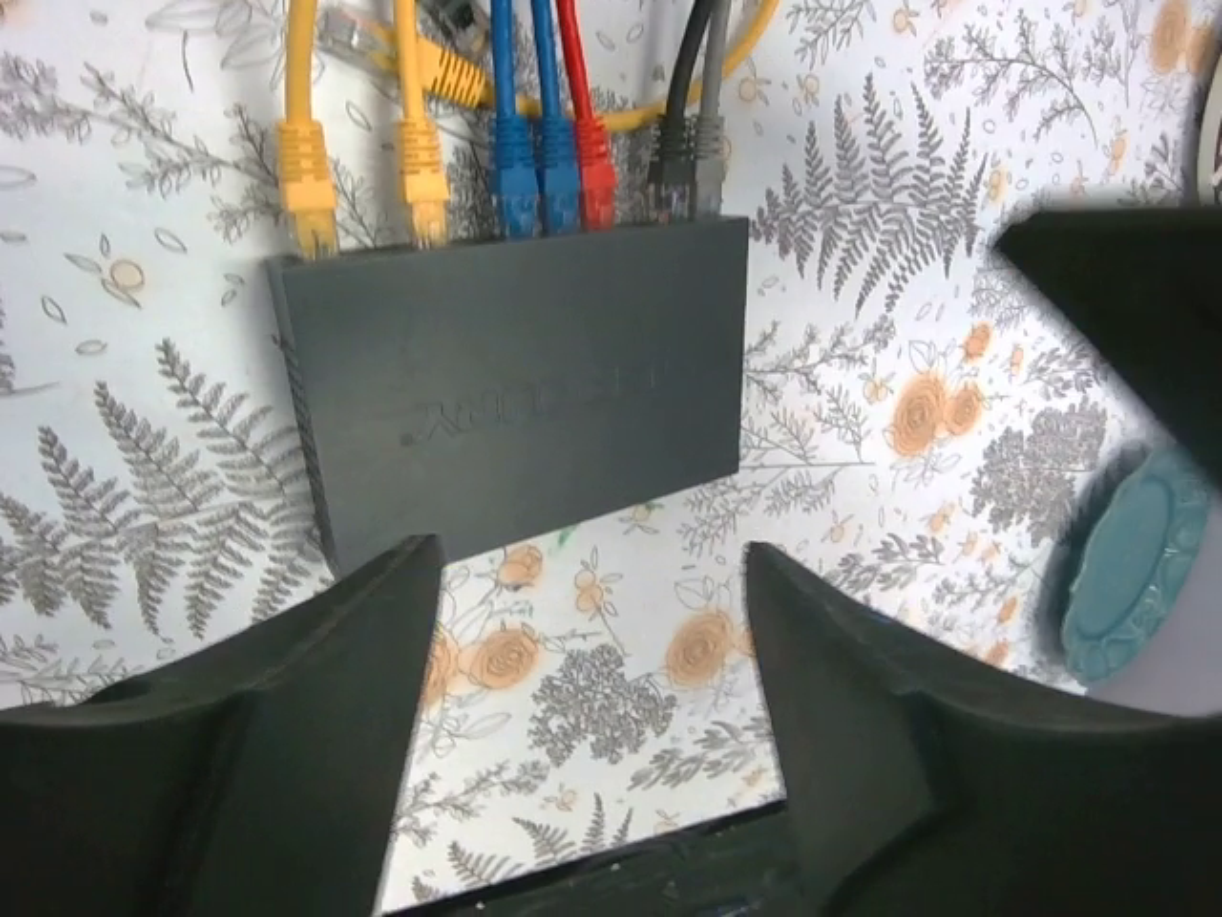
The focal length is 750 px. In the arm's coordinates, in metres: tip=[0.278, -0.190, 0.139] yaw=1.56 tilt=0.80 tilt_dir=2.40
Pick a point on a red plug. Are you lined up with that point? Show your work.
Red plug: pixel (596, 163)
Where the gripper would land if lowered vertically: (414, 444)
Gap right in the picture: about 0.068 m
Gap up in the picture: about 0.082 m
Picture right, in the arm's axes = (cos(yaw), sin(yaw)) = (cos(1.56), sin(1.56)) = (0.011, 1.000)
Picture up, in the arm's axes = (-sin(yaw), cos(yaw)) = (-1.000, 0.011)
Move = gap right * picture right + gap up * picture up = 0.068 * (0.011, 1.000) + 0.082 * (-1.000, 0.011) = (-0.081, 0.069) m
Target = tip + move = (0.278, -0.190) + (-0.081, 0.069) = (0.197, -0.121) m
Length of the move = sqrt((-0.081)^2 + 0.069^2) = 0.106 m
Lined up (within 0.02 m)? 0.106 >= 0.02, so no
